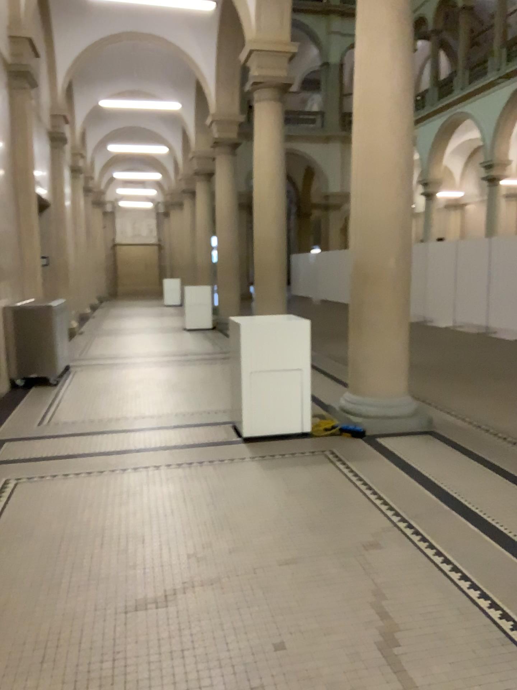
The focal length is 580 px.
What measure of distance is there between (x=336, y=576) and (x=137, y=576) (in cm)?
94

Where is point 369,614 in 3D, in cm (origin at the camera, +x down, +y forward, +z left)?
(114, 243, -46)

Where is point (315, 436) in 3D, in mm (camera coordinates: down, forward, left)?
(787, 4867, -467)

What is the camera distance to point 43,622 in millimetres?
2414

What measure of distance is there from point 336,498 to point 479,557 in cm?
98

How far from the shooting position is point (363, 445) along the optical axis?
4.64 metres

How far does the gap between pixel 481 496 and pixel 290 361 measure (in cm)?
187

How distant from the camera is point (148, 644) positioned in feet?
7.45

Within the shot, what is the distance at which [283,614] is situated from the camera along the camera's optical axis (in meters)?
2.44

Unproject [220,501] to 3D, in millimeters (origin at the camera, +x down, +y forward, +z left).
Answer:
(987, 3609, 242)

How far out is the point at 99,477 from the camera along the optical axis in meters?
4.04

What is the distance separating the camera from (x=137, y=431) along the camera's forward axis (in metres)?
4.93

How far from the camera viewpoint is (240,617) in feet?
7.96

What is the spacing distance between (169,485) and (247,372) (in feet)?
4.16

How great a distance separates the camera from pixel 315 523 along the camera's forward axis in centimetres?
330

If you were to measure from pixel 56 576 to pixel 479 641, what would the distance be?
1894 millimetres

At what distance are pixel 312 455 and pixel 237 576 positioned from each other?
5.81ft

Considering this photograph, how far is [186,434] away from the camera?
4.91m
